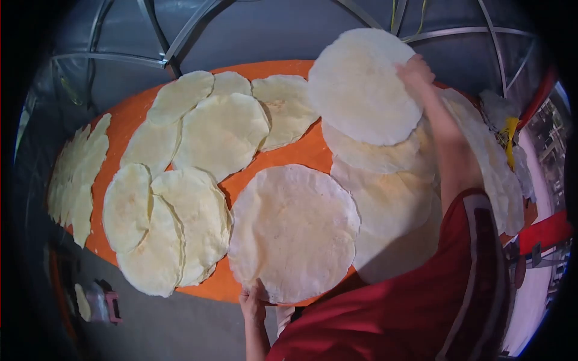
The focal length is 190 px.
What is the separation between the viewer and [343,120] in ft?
1.551

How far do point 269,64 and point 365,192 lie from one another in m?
0.732

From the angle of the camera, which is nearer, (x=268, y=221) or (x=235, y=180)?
(x=268, y=221)

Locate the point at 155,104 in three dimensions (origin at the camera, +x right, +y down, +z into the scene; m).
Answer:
(-0.689, -0.375, 0.648)

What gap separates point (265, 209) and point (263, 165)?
0.146m

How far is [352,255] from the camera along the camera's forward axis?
441 mm

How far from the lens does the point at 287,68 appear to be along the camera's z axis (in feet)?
2.399

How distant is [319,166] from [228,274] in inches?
15.86

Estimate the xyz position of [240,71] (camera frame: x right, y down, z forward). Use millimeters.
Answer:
(-268, -523, 742)

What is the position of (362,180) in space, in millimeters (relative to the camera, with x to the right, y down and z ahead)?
(194, -2, 516)

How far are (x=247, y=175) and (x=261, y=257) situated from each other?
0.243m

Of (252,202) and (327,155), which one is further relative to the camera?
(327,155)

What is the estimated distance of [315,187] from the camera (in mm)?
518

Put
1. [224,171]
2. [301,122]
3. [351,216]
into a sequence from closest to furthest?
1. [351,216]
2. [224,171]
3. [301,122]

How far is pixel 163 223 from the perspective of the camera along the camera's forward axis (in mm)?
457

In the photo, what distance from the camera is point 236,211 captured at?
0.498m

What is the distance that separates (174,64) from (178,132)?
0.545m

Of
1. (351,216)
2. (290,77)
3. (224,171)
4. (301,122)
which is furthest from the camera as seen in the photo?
(290,77)

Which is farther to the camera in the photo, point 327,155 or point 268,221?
point 327,155

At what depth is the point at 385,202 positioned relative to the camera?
484 millimetres

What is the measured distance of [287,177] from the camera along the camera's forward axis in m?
0.531

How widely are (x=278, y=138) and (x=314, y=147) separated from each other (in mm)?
116

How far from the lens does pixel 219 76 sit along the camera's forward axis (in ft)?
2.352
